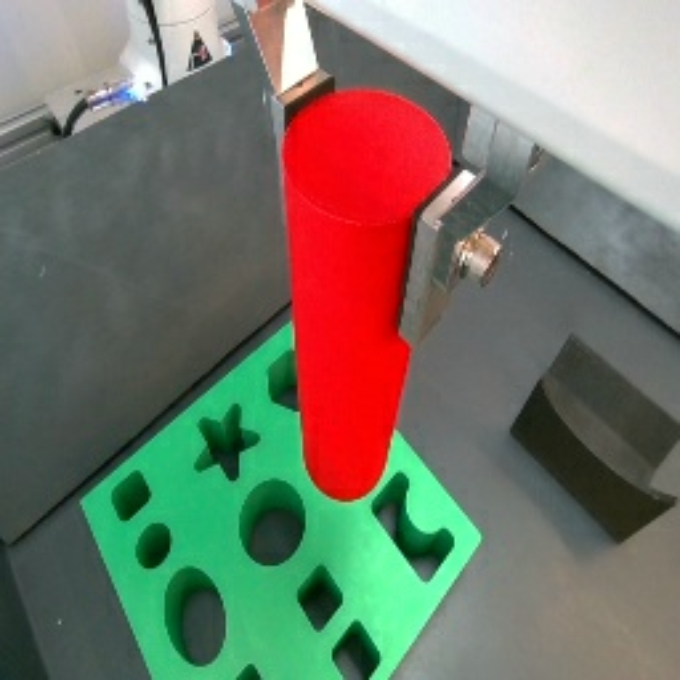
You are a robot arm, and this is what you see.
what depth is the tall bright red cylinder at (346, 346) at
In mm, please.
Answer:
Approx. 146 millimetres
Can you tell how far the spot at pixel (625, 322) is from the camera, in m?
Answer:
Approx. 0.501 metres
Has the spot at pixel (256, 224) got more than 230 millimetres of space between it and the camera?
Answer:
Yep
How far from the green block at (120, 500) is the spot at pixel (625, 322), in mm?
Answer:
Approx. 567 millimetres
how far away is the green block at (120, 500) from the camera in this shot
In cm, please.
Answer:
Approx. 34.3 centimetres
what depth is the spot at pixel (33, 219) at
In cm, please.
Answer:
Approx. 35.1 centimetres
